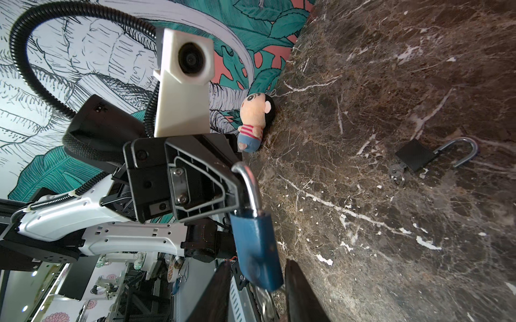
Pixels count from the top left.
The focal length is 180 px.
If the true camera distance of the blue padlock at pixel (255,244) were mistakenly recorded as the distance of the key at pixel (265,302), would the recorded value for the key at pixel (265,302) be too high or too low?
Answer:
Too low
Would an on-camera flash light the blue padlock at pixel (255,244) less strongly than the key at pixel (265,302)?
Answer:
No
